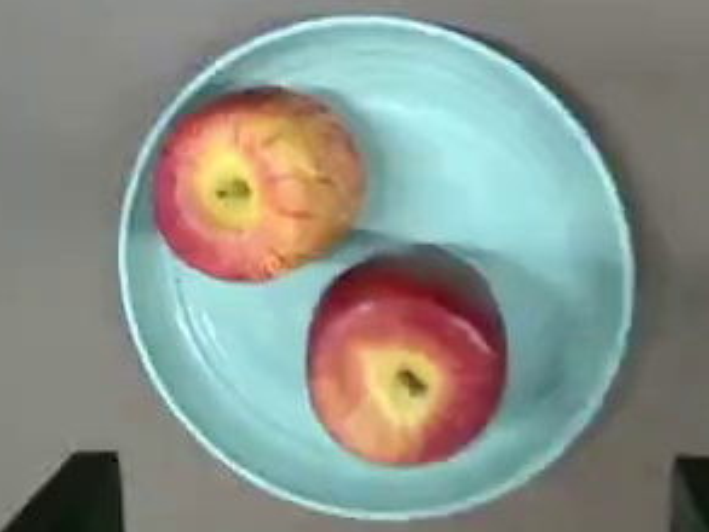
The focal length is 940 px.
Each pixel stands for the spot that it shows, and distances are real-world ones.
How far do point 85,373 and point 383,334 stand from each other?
164 millimetres

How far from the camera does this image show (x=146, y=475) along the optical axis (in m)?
0.44

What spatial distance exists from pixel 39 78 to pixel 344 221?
152 mm

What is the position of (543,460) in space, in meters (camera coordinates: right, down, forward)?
(0.074, 0.075, 0.370)

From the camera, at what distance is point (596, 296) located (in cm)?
35.7

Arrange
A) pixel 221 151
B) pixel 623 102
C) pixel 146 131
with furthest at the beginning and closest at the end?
pixel 146 131 > pixel 623 102 > pixel 221 151

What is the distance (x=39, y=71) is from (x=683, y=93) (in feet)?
0.86

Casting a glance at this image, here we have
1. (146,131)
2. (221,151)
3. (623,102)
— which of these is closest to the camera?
(221,151)

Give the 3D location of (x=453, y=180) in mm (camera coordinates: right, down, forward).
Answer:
(39, -34, 364)

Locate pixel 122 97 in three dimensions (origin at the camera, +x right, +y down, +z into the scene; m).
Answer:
(-0.095, -0.070, 0.395)

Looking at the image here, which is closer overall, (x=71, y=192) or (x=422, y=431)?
(x=422, y=431)

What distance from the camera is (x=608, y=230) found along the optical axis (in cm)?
34.7

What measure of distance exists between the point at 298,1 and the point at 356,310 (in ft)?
0.42

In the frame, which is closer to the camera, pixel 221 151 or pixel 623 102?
pixel 221 151

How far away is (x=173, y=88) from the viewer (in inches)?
15.32

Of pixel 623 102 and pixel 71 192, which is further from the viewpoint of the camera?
pixel 71 192

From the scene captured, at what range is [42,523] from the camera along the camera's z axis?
12.5 cm

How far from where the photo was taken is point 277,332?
0.40 metres

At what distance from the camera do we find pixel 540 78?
0.35 meters

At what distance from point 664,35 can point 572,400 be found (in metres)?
0.15

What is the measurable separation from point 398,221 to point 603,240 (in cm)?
8.1

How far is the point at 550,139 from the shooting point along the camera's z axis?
345 millimetres

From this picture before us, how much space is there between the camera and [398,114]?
0.36 metres
